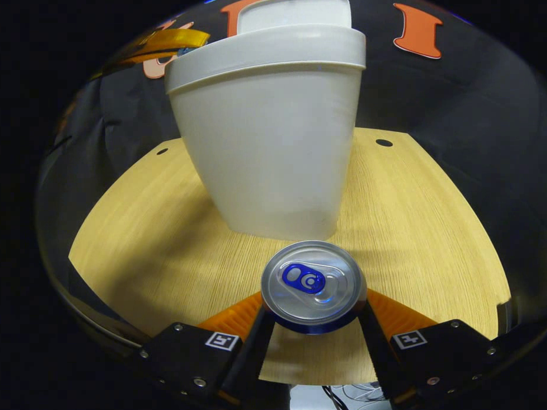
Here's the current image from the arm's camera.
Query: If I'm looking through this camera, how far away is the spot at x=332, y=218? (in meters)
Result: 0.220 meters.
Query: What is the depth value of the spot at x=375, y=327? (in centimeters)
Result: 7.2 centimeters.
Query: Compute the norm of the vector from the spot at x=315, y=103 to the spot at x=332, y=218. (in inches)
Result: 6.0 inches.
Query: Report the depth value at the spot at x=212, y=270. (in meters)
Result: 0.231 meters.
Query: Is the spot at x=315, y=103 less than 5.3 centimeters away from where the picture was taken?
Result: No.
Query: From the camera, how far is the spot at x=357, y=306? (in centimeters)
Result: 9.1 centimeters.
